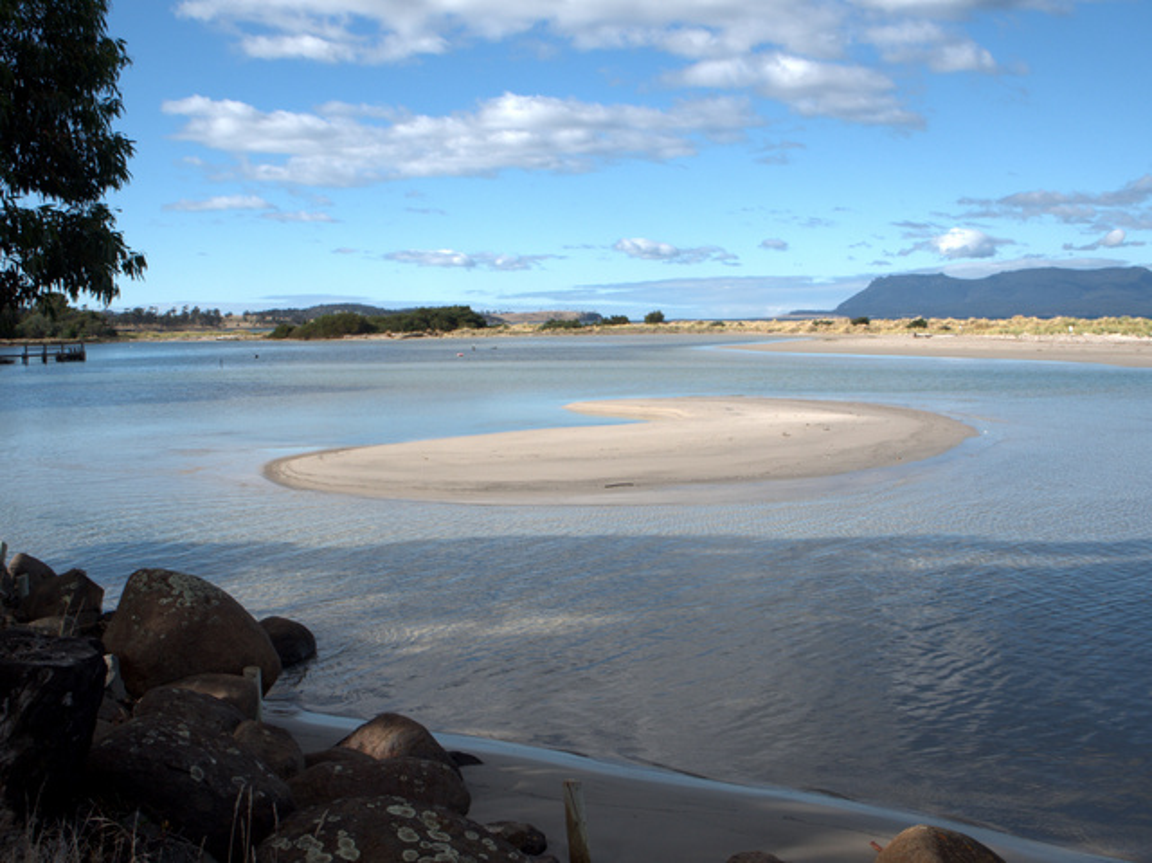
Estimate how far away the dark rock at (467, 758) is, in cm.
531.2
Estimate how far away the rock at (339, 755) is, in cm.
462.9
